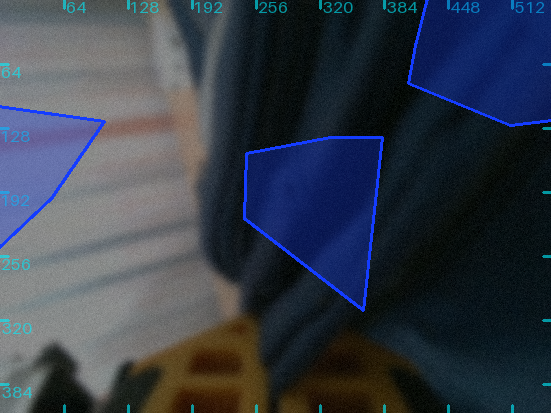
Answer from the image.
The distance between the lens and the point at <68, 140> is 635 millimetres.
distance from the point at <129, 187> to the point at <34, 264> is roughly 217 millimetres
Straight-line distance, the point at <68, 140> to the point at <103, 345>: 403 millimetres.
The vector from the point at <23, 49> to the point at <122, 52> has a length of 164 millimetres.
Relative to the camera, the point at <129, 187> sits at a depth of 687 millimetres.
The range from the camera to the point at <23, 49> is 593 millimetres.
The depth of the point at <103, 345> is 655 millimetres.
